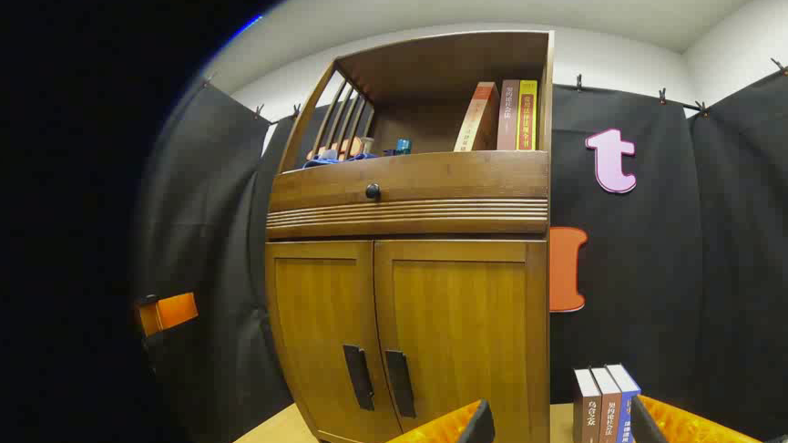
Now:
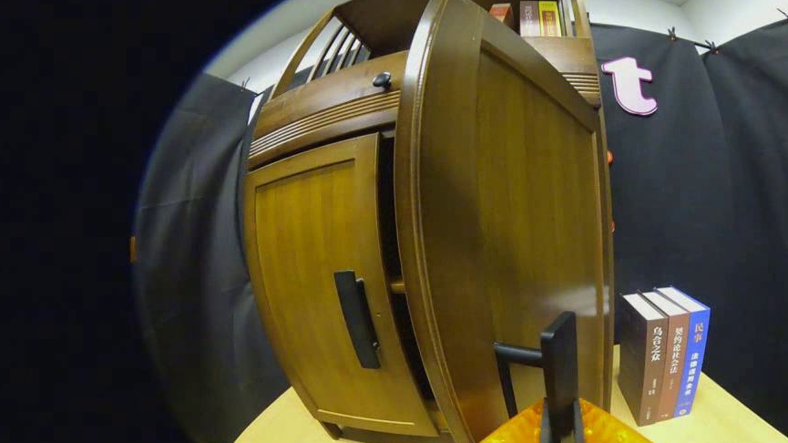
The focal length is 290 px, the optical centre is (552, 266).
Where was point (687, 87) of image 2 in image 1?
[668, 158]
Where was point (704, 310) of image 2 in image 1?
[635, 390]
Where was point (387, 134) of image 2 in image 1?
[379, 243]
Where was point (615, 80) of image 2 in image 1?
[597, 156]
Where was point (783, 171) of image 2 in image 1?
[752, 246]
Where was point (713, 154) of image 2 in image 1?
[687, 228]
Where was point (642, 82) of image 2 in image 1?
[624, 156]
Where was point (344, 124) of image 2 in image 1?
[347, 225]
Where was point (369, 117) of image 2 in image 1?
[366, 224]
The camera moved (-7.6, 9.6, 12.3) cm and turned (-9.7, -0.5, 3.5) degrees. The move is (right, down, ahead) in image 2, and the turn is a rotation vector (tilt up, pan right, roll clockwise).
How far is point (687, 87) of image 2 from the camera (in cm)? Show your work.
Same point in image 1: (668, 158)
Lens distortion: too large to triangulate
Estimated depth: about 87.9 cm
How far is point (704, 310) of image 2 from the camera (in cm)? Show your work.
Same point in image 1: (635, 390)
Lens distortion: too large to triangulate
Estimated depth: about 44.9 cm
